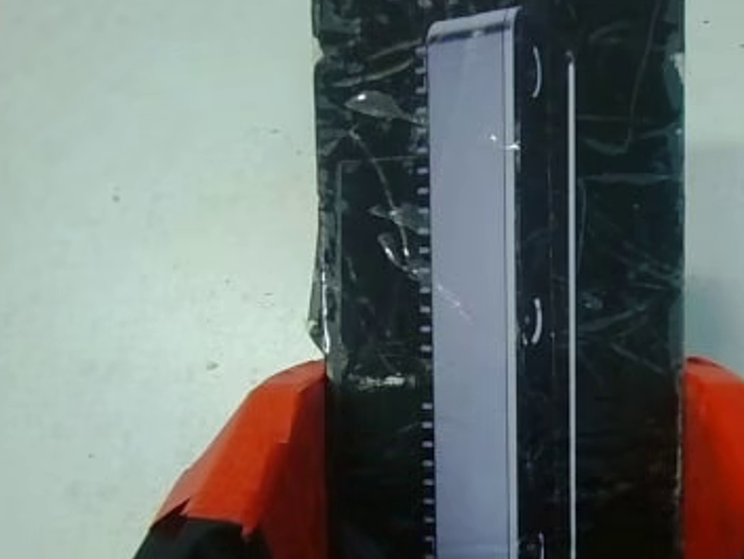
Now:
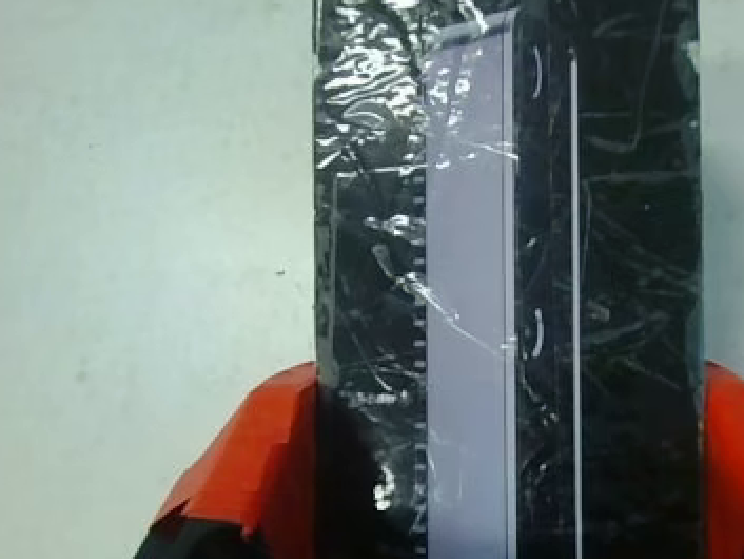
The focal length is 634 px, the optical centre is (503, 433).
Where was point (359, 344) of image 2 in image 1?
moved
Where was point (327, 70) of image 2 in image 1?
moved
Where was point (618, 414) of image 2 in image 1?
moved
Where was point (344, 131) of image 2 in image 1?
moved
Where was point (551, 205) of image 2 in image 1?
moved
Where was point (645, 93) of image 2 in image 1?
moved
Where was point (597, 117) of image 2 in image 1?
moved
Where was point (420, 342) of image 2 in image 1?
moved
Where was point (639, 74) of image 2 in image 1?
moved
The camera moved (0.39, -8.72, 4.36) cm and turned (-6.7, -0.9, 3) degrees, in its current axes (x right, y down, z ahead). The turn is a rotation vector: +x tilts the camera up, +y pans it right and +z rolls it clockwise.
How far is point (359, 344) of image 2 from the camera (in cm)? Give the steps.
In image 1: it moved, so can't triangulate
Depth by eye ≈ 10.7 cm
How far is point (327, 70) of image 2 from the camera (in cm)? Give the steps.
In image 1: it moved, so can't triangulate
Depth by eye ≈ 10.9 cm
